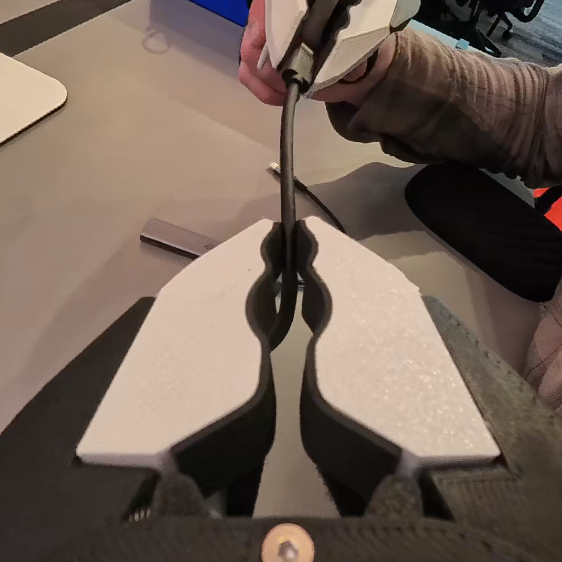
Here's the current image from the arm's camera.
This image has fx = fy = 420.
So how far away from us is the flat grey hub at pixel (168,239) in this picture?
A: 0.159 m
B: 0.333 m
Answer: B
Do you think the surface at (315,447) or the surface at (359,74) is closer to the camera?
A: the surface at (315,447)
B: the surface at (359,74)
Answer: A
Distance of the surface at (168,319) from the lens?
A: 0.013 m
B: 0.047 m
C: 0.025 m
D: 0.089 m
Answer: D
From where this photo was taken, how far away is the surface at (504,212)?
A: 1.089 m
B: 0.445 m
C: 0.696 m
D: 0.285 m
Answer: B
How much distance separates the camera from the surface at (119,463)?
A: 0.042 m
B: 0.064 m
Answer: B
